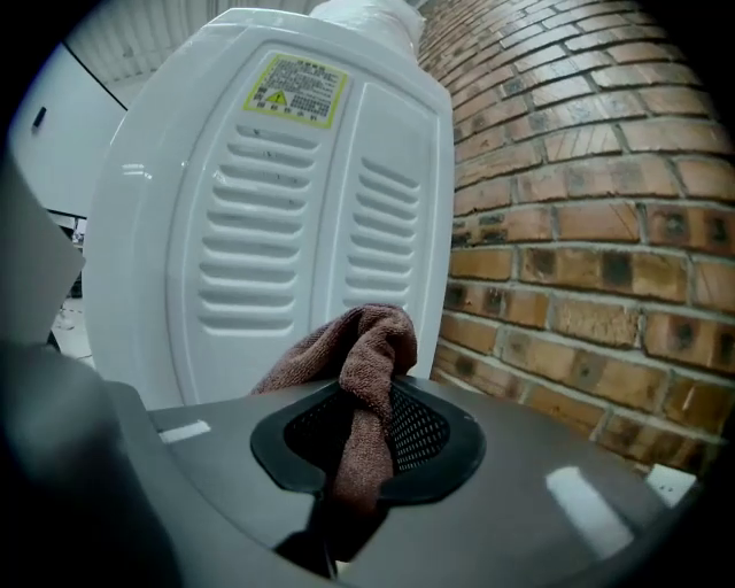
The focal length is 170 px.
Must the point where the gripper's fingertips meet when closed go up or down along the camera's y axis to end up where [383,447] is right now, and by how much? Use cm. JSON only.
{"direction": "down", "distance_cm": 3.6}

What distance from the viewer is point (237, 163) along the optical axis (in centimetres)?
6.8

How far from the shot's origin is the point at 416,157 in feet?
0.398

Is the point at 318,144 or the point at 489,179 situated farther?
the point at 489,179

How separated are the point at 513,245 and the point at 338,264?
0.860 ft

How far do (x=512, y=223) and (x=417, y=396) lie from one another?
0.282 metres

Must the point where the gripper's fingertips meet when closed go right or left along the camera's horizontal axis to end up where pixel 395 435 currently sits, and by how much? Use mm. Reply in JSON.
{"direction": "right", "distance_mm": 21}

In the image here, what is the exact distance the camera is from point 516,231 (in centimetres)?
20.7

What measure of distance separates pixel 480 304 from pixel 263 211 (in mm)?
305

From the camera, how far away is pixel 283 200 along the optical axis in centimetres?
8.4

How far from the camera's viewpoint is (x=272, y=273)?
0.284ft

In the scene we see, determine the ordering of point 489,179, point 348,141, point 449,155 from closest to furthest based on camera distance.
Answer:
point 348,141 < point 449,155 < point 489,179

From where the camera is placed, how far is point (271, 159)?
76mm

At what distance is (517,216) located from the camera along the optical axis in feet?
0.668

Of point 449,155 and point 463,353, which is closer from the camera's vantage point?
point 449,155

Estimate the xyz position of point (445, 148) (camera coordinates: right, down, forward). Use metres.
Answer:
(0.074, -0.138, 0.135)

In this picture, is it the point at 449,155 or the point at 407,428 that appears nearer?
the point at 407,428

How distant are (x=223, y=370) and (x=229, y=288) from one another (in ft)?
0.157

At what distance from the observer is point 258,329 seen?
8.6cm

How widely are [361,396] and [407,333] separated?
0.044 meters

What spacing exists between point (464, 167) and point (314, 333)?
0.394 m

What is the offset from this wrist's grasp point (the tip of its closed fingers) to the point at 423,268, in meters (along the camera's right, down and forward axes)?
(0.050, -0.070, 0.030)

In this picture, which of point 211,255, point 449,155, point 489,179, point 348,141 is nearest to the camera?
point 211,255

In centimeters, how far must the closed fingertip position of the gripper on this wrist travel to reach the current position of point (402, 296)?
6.1

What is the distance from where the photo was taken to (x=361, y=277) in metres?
0.112

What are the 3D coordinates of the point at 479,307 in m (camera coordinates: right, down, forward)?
(0.181, 0.030, 0.259)

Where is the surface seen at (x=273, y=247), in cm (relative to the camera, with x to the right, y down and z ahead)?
(-5.2, -2.2, 8.5)
